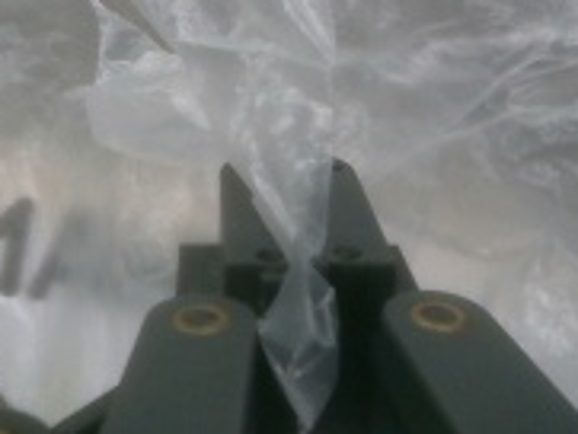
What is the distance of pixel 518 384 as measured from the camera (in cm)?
6.5

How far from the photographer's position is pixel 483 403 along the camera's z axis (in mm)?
63

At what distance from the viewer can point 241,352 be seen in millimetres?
69

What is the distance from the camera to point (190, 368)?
2.62 inches

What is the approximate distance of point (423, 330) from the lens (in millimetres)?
73

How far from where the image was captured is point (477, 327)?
0.074m
